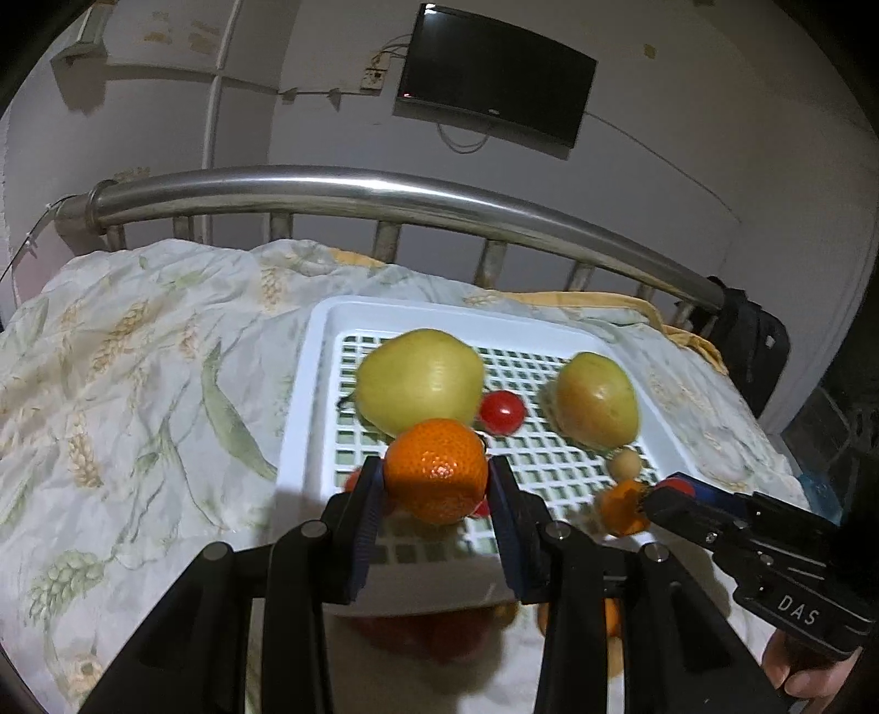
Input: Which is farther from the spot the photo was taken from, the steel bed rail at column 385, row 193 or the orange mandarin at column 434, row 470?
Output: I think the steel bed rail.
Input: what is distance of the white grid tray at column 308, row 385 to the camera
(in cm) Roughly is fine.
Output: 20 centimetres, roughly.
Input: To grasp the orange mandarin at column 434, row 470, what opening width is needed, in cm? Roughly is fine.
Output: That'd be about 3 centimetres.
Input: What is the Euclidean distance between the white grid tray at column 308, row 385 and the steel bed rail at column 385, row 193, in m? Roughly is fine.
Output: About 0.25 metres.
